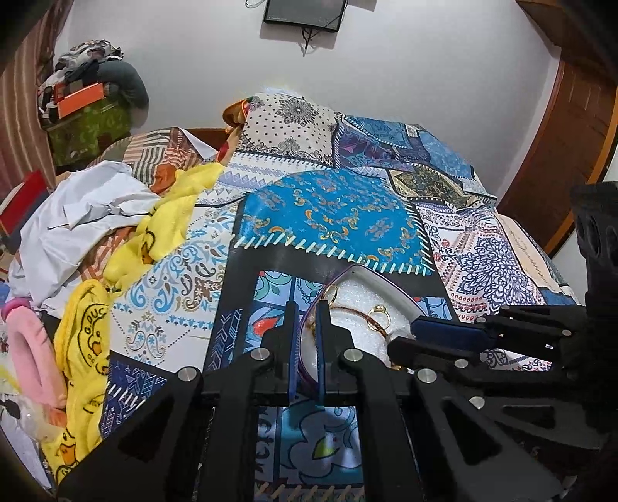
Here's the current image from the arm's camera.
Query: How far are the surface at 282,115 and the surface at 218,123 from each other? Use centimetres.
Result: That's roughly 101.2 cm.
Query: Between the surface at 232,141 and the surface at 218,123, which is nearer the lens?
Result: Looks like the surface at 232,141.
Query: Which is closer to where the photo was taken from, the surface at 282,115 or the surface at 459,201?
Result: That's the surface at 459,201.
Query: how far away is the surface at 162,249 from the camera in this shot
Use centimetres.
Result: The camera is 26.8 cm from the surface at 162,249.
Query: i need the depth for the surface at 236,260
Use centimetres.
Result: 20.6 cm from the camera.
